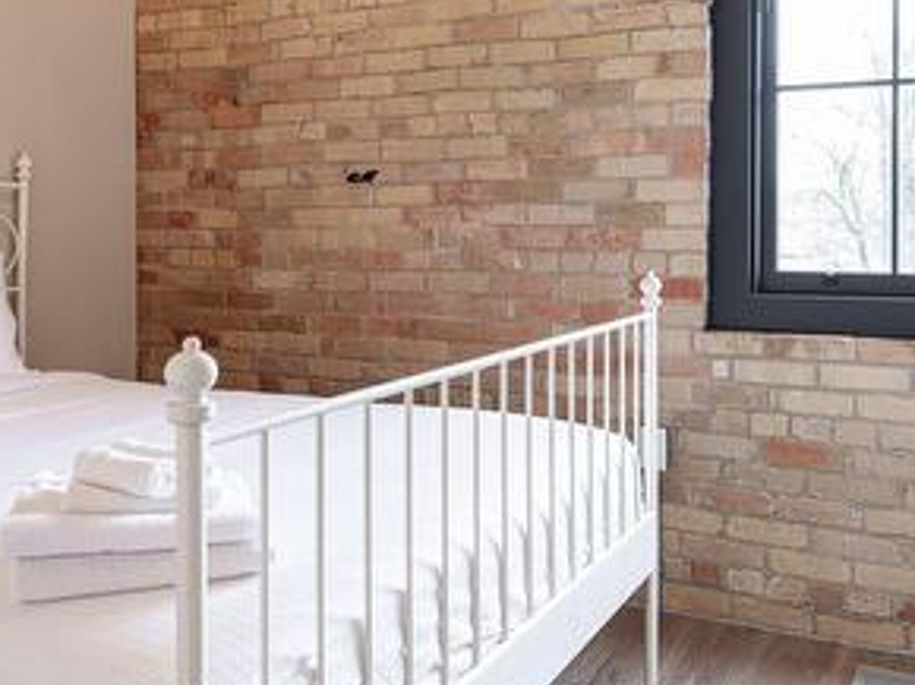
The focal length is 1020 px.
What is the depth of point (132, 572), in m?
1.164
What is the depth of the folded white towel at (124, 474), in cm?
118.4
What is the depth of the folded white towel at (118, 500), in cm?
117.1
